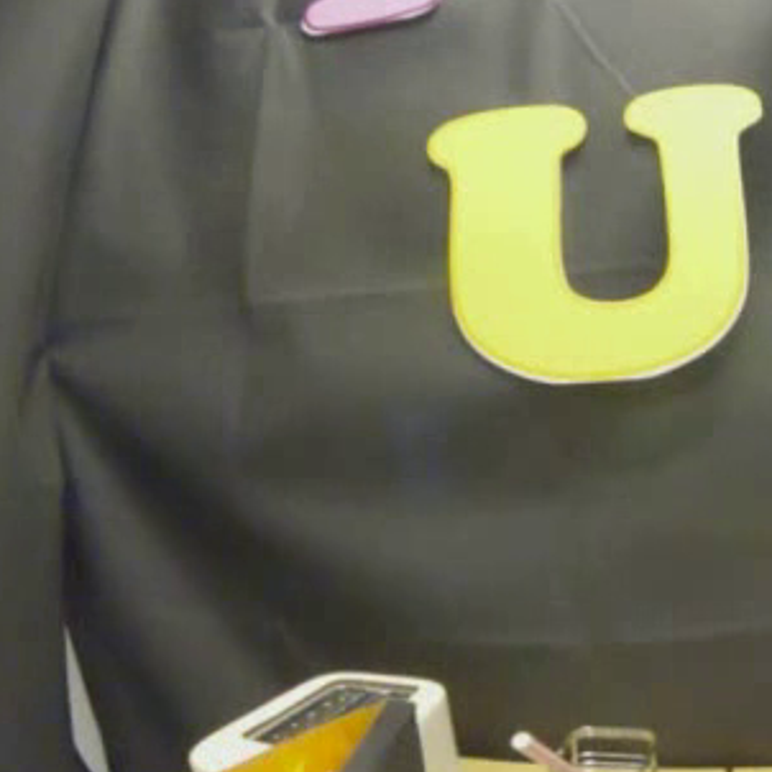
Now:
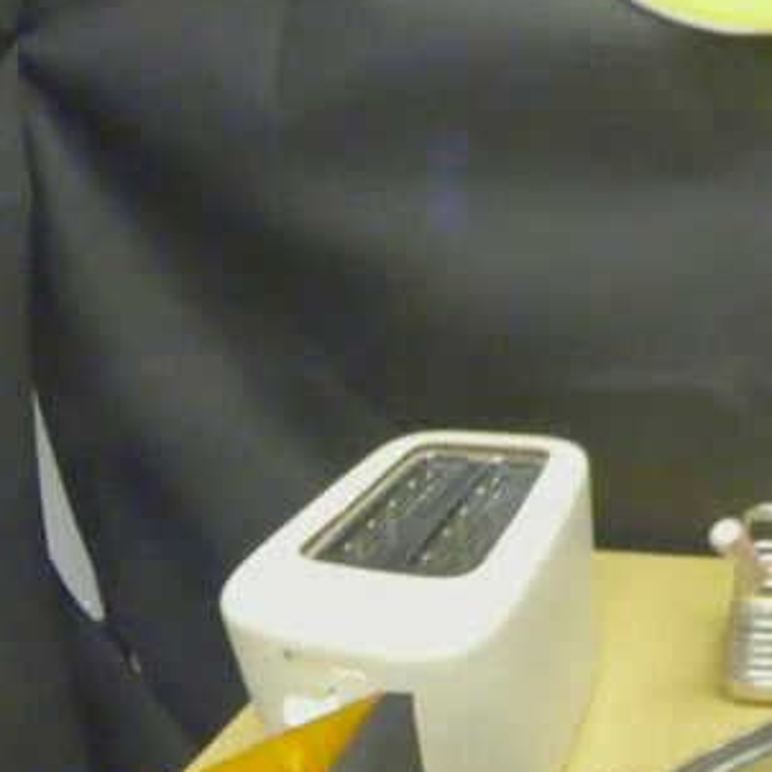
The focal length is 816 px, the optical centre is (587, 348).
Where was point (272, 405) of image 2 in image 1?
[242, 646]
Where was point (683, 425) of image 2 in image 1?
[545, 671]
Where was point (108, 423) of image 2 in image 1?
[122, 652]
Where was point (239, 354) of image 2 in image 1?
[219, 607]
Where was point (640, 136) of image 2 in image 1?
[496, 458]
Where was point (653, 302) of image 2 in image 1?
[513, 580]
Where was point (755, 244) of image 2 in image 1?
[586, 535]
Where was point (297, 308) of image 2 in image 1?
[261, 577]
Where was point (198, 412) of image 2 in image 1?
[189, 648]
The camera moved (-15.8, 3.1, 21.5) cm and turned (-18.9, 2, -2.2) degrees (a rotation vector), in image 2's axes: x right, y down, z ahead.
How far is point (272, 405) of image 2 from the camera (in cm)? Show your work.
Same point in image 1: (242, 646)
Lens distortion: too large to triangulate
Estimated depth: about 67.2 cm
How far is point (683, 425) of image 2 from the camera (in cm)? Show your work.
Same point in image 1: (545, 671)
Lens distortion: too large to triangulate
Estimated depth: about 64.8 cm
